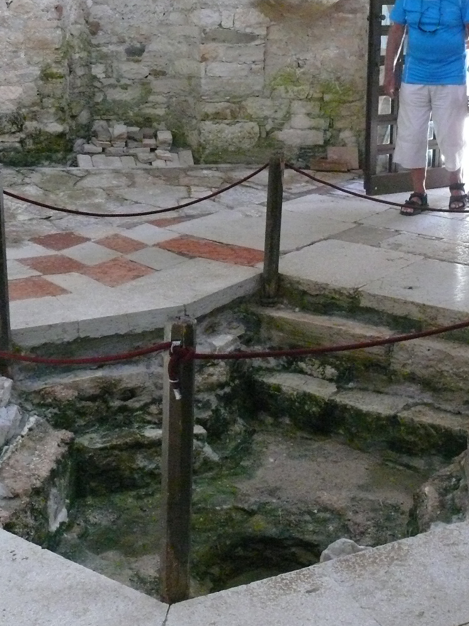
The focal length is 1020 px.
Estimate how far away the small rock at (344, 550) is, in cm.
297.4
